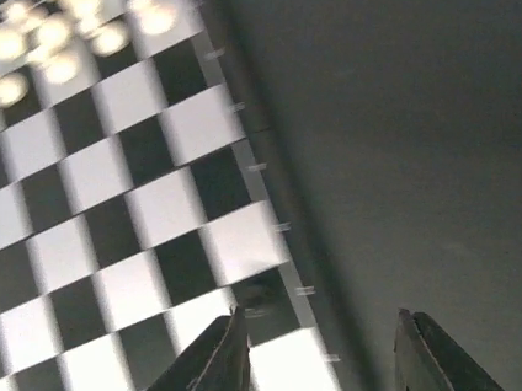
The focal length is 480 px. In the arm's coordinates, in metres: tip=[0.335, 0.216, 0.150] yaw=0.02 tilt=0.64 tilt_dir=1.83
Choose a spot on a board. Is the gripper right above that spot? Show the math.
Board: at (107, 194)
Going straight down, the gripper lands at: (372, 290)
Offset right in the picture ≈ -0.134 m
Offset up in the picture ≈ 0.048 m
Picture right, in the arm's axes = (cos(yaw), sin(yaw)) = (cos(0.02), sin(0.02)) = (1.000, 0.020)
Picture up, in the arm's axes = (-sin(yaw), cos(yaw)) = (-0.020, 1.000)
Move = offset right * picture right + offset up * picture up = -0.134 * (1.000, 0.020) + 0.048 * (-0.020, 1.000) = (-0.135, 0.045) m
Target = tip + move = (0.335, 0.216) + (-0.135, 0.045) = (0.200, 0.261) m
Distance to move = sqrt((-0.135)^2 + 0.045^2) = 0.142 m
Lined up (within 0.02 m)? 0.142 >= 0.02, so no
